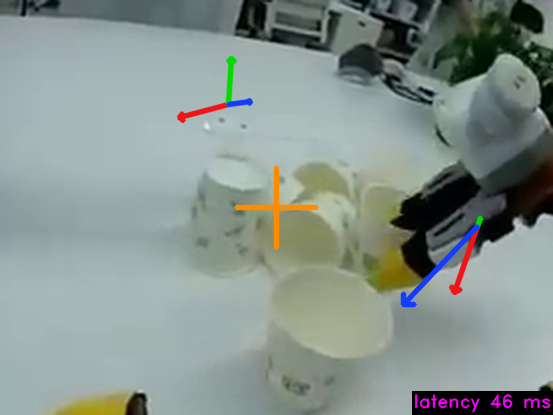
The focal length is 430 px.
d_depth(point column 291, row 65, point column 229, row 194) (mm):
686
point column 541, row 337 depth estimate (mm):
388
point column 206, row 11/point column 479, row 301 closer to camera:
point column 479, row 301
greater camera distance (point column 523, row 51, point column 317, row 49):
point column 317, row 49
